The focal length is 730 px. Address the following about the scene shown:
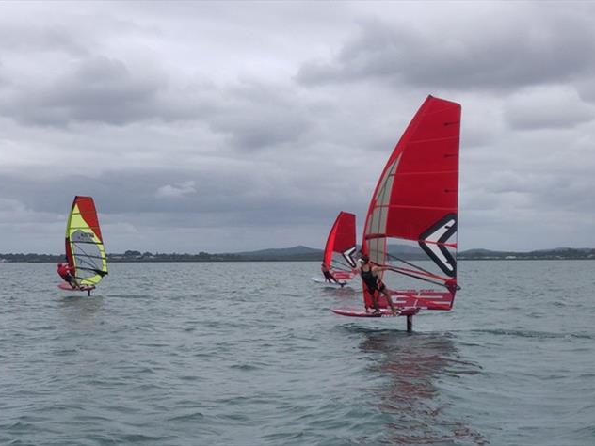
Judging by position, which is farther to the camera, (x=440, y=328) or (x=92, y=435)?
(x=440, y=328)

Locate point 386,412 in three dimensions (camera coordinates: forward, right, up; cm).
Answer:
(1046, 127, -271)

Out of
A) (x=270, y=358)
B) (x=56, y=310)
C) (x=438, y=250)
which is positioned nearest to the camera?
(x=270, y=358)

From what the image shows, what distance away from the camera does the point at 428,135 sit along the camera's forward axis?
1986 centimetres

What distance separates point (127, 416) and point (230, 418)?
4.94 feet

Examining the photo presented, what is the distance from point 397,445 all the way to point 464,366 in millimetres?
6227

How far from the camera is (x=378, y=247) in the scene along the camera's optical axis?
2022cm

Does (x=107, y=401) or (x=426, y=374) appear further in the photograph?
(x=426, y=374)

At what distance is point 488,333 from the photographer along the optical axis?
20622mm

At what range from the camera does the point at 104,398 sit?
38.5ft

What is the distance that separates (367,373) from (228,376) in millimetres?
2642

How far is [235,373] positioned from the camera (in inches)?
562

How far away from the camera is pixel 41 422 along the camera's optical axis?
10.1 metres

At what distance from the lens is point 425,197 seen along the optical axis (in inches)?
788

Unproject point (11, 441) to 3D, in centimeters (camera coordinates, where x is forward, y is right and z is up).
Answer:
(921, -365, -280)

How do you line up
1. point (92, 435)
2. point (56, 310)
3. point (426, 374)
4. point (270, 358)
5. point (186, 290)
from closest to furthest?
point (92, 435), point (426, 374), point (270, 358), point (56, 310), point (186, 290)

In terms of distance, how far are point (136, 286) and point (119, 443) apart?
46097 millimetres

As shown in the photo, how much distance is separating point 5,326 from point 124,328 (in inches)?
163

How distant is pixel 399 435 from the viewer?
9293mm

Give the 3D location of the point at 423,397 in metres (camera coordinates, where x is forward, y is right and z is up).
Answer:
(11.52, 1.98, -2.75)

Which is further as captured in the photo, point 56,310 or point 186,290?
point 186,290

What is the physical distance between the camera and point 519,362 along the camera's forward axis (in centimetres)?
1520

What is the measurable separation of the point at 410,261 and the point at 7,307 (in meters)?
19.9
